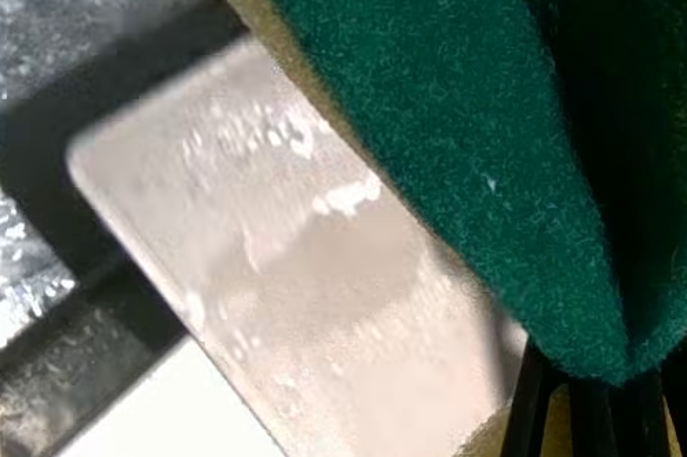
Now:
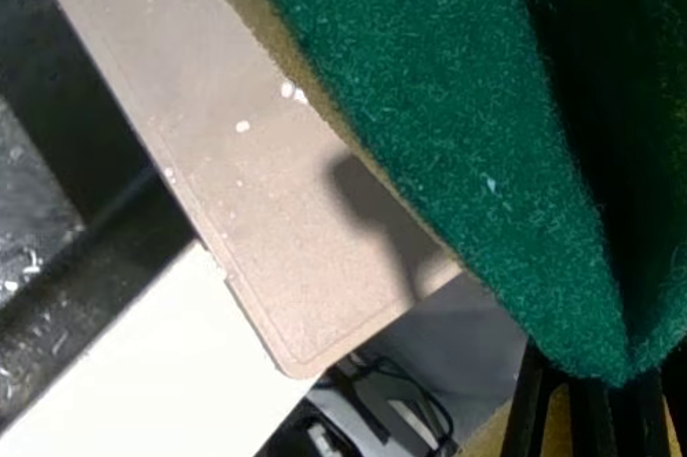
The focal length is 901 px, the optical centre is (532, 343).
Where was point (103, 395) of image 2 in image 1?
[162, 416]
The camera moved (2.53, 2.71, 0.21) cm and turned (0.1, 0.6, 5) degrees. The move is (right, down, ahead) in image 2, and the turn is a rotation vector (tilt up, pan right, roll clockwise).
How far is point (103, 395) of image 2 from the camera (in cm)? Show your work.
In image 1: (162, 416)
Lens distortion: small
With the camera's turn undone = (162, 416) rotated by (-0.1, -0.6, -5) degrees = (159, 450)
Disparity in x = 159 - 103 = 56 px
Pixels from centre = 159 - 532 = -373 px
Depth = (focal length * move right - pixels from centre * move ahead) / disparity = (901 * 2.53 - (-373) * 0.21) / 56 = (2279.53 - (-78.33)) / 56 = 2357.86 / 56 = 42.1 cm
